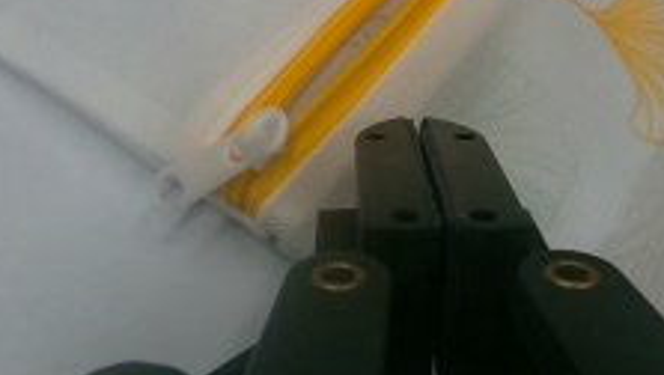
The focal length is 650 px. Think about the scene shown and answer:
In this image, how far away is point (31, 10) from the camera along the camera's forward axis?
0.132 m

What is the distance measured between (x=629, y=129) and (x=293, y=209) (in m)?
0.063

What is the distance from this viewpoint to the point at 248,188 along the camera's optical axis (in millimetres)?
98

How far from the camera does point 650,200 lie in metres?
0.105

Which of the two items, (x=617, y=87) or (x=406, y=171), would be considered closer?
(x=406, y=171)

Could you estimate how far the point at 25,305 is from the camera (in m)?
0.102

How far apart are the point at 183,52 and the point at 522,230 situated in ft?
0.287

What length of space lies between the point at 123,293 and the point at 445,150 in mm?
58

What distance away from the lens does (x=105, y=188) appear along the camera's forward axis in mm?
112

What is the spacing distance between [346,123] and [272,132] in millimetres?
12

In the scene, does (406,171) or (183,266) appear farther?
(183,266)

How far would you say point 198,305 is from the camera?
99 mm

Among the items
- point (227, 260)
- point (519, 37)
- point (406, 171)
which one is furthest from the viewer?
point (519, 37)

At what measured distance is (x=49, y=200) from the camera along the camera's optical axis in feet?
0.367

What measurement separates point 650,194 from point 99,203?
93 millimetres

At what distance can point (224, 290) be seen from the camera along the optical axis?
0.314 feet

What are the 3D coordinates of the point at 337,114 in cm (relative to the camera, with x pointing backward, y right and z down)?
(-10.4, 0.1, -1.2)

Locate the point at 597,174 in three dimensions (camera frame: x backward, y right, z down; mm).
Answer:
(-108, 45, -2)

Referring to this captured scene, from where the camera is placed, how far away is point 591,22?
12.4cm

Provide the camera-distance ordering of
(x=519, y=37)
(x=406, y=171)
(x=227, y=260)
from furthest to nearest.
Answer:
(x=519, y=37)
(x=227, y=260)
(x=406, y=171)

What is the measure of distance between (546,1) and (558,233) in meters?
0.055

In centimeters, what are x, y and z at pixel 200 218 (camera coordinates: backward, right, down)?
(-10.5, -2.1, 0.5)
